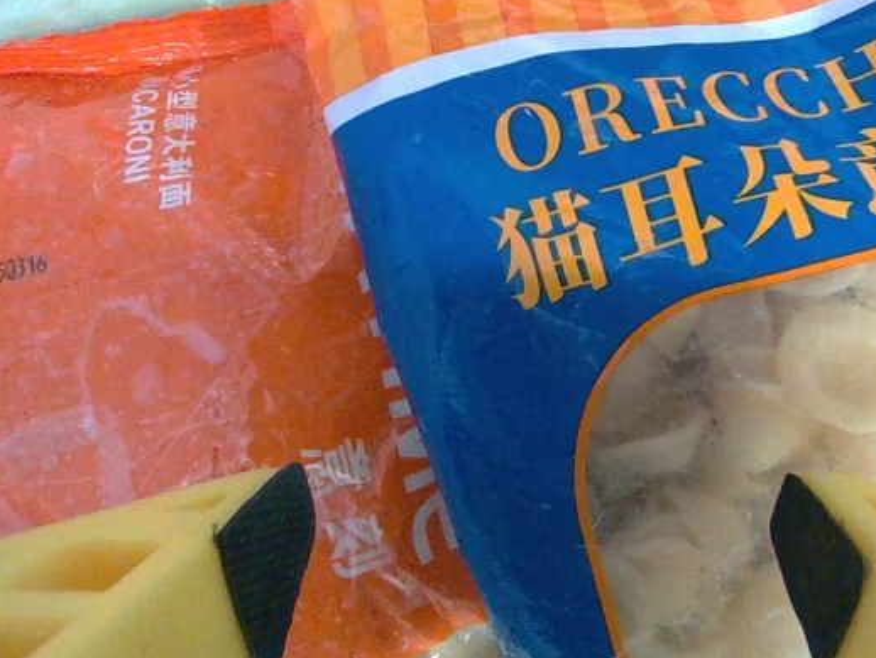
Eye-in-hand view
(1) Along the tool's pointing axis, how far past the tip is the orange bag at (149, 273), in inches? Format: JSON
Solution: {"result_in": 1.4}
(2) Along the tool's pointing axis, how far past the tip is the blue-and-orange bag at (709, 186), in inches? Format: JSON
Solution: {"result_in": 0.9}
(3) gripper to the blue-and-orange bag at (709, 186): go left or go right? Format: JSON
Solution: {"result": "right"}
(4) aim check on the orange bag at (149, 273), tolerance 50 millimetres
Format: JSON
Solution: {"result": false}
